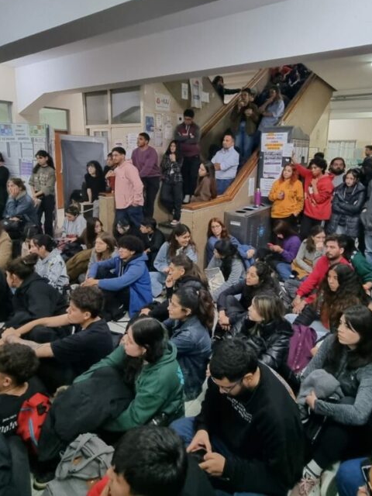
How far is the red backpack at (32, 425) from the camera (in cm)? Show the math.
Edges: (41, 392), (25, 442)
True span: about 27.2 cm
Span in pixels = sqrt((41 - 25)^2 + (442 - 392)^2) = 52 px
Focal length: about 310 px
Distance = focal length * true span / span in pixels = 310 * 27.2 / 52 = 162.2 cm
